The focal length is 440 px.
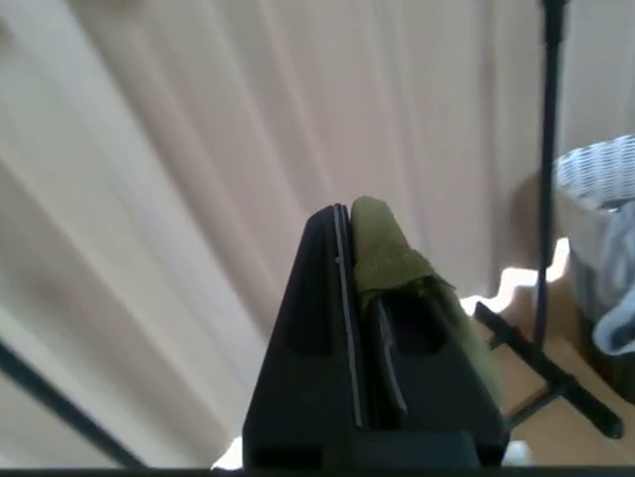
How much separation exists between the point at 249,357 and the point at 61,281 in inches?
12.87

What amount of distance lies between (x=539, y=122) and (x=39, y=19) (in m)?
0.829

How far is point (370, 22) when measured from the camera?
1.994 ft

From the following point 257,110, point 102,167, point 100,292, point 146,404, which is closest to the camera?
point 102,167

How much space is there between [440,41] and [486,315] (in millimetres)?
696

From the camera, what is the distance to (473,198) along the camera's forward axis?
3.023ft

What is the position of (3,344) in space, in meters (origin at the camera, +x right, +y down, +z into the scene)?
(-0.321, 0.109, 0.447)

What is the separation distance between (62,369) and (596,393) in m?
1.014

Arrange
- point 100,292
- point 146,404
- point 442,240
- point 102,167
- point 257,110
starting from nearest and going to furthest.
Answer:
point 102,167 → point 257,110 → point 100,292 → point 146,404 → point 442,240

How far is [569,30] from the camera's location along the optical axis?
2.560ft

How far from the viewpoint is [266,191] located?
0.690 meters

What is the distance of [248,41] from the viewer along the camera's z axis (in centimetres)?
57.3

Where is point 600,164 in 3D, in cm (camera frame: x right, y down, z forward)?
(54.1, -14.1, 84.8)

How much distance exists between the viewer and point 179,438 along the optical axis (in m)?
0.909

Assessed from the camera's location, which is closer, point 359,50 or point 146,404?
point 359,50

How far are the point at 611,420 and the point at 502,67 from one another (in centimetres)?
71.1

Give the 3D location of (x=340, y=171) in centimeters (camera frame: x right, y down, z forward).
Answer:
(3.9, -11.7, 77.4)

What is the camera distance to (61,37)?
1.396ft

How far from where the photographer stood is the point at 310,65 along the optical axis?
65.1 cm

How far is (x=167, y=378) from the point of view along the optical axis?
85.2 cm

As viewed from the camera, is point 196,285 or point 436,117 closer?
point 196,285

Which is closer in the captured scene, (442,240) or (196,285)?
(196,285)

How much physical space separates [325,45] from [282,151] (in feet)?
0.528
